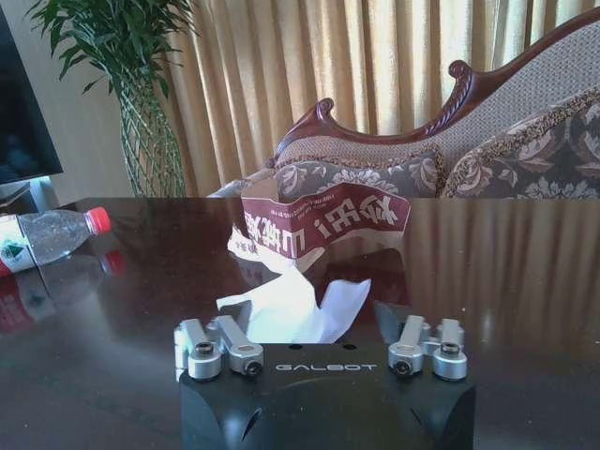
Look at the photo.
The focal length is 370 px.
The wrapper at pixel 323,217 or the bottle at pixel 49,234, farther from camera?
the bottle
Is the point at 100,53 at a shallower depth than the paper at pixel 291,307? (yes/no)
no
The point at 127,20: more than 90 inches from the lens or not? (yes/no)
no
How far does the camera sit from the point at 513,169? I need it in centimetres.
about 117.1 centimetres
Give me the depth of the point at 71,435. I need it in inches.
about 7.7 inches
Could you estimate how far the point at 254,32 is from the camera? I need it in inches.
about 87.6 inches
